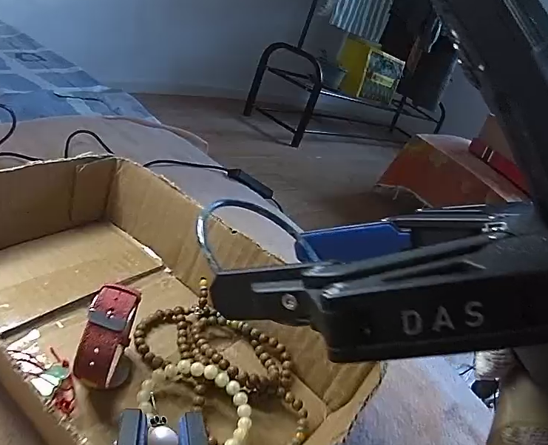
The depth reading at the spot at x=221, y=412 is 23.9 cm.
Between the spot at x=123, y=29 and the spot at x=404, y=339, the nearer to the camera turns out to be the spot at x=404, y=339.
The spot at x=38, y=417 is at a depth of 16.7 cm.
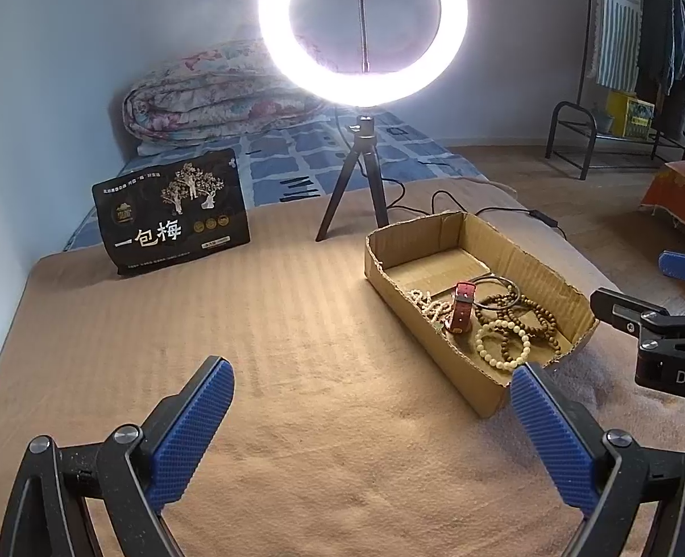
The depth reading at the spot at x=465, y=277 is 44.6 cm.
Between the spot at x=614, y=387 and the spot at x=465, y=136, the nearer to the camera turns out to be the spot at x=614, y=387.
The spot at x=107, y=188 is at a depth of 42.3 cm.
